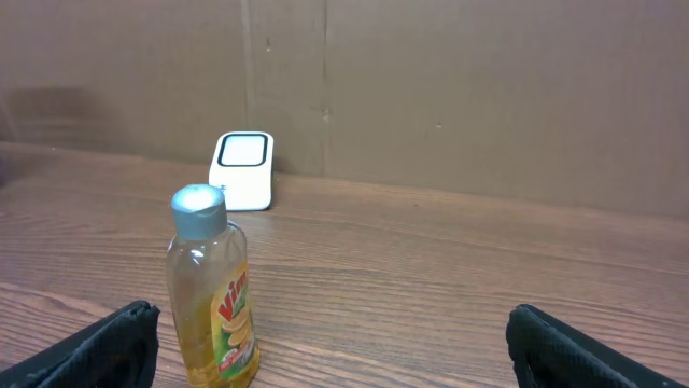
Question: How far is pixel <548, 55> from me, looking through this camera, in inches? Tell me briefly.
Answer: Pixel <548, 55> is at a depth of 19.7 in.

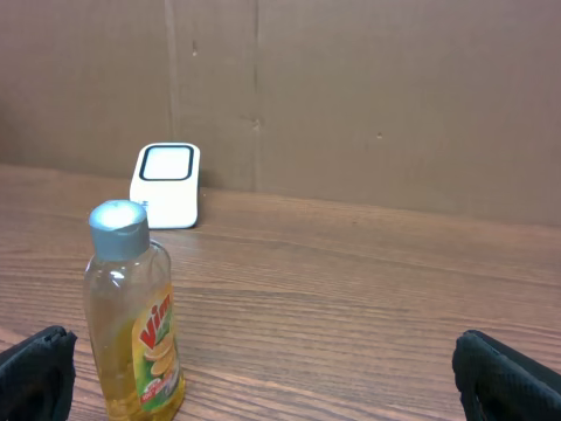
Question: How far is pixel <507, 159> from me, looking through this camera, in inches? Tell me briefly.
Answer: Pixel <507, 159> is at a depth of 21.8 in.

